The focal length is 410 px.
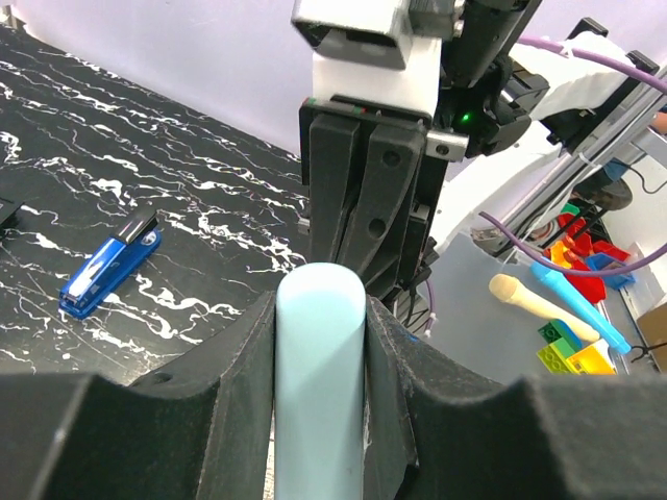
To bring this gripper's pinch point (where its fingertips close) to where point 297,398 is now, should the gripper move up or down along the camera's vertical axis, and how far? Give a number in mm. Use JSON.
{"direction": "down", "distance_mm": 26}

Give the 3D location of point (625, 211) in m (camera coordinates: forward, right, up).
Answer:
(2.781, 2.068, 0.285)

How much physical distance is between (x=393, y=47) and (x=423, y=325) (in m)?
0.535

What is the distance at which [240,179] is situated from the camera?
27.12 inches

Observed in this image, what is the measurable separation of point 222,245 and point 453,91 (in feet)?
1.336

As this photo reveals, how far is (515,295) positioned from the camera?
72.2 cm

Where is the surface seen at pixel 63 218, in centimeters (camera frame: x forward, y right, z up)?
(51.7, -33.6, 4.5)

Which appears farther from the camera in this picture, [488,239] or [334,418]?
[488,239]

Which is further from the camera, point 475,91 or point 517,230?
point 517,230

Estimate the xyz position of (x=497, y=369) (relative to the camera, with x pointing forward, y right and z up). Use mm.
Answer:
(640, 271, -183)

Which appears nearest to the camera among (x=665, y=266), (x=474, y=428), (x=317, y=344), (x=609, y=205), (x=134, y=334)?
(x=474, y=428)

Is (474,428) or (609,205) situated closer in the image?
(474,428)

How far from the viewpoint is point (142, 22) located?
70.7 cm

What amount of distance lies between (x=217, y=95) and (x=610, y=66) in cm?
62.3

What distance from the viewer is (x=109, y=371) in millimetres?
427

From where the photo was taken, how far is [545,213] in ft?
2.475

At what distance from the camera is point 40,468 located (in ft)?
0.096

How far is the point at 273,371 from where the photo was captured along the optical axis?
124 mm

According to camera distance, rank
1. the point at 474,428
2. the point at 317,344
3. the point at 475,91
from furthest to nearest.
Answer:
the point at 475,91, the point at 317,344, the point at 474,428

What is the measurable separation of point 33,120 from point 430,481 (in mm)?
740

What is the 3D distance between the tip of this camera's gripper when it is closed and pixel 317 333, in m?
0.029

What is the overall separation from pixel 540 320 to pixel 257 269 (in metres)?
0.536

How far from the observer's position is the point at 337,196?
0.193 m

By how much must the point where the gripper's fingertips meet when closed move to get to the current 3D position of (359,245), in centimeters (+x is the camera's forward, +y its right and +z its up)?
(4.5, 1.8, 2.2)

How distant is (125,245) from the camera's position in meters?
0.470

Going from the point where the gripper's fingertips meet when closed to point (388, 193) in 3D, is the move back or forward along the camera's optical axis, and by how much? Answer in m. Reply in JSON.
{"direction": "forward", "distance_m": 0.034}

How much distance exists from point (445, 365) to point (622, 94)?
48.4 centimetres
